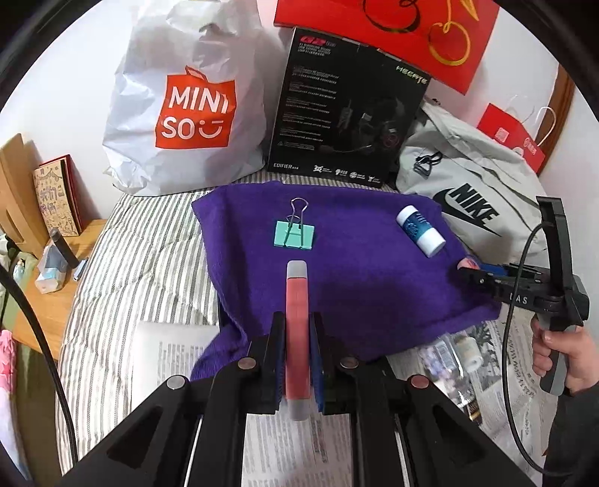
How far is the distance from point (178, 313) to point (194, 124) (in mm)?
191

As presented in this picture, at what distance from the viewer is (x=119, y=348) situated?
0.498 feet

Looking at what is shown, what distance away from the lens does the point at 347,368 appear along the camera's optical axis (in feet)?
0.238

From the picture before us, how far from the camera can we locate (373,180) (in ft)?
1.241

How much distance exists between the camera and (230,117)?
19.9cm

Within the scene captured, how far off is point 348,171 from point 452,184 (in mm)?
185

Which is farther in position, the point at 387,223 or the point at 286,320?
the point at 387,223

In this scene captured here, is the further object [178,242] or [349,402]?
[178,242]

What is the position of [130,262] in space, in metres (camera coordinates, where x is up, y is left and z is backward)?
(-0.002, 0.185, -0.208)

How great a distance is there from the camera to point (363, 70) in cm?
21.9

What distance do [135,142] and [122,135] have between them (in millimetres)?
26

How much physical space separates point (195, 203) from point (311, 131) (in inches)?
7.62

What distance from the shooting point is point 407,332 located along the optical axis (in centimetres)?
21.4

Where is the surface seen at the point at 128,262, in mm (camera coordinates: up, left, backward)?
(-2, 187, -207)

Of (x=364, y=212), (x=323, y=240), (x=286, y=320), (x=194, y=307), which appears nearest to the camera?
(x=286, y=320)

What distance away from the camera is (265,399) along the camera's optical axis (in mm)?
63

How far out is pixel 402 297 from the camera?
241 mm

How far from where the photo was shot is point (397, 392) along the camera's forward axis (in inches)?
2.49

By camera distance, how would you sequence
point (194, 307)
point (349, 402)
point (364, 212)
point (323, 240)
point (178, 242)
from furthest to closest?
point (364, 212)
point (323, 240)
point (178, 242)
point (194, 307)
point (349, 402)

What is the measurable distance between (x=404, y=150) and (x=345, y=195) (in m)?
0.176

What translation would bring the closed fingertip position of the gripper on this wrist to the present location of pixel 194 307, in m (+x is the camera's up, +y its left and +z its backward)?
(-0.010, 0.094, -0.067)

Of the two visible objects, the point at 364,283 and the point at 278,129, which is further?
the point at 278,129

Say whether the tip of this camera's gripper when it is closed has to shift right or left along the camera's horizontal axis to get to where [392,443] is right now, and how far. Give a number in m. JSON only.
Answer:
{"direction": "right", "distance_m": 0.025}

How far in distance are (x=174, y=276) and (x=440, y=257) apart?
0.353 meters

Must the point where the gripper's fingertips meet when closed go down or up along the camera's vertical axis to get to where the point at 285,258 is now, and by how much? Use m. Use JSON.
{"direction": "up", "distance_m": 0.036}

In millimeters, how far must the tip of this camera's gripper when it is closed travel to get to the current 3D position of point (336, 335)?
86

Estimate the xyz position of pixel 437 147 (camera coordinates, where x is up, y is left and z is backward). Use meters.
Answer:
(0.195, -0.245, -0.306)
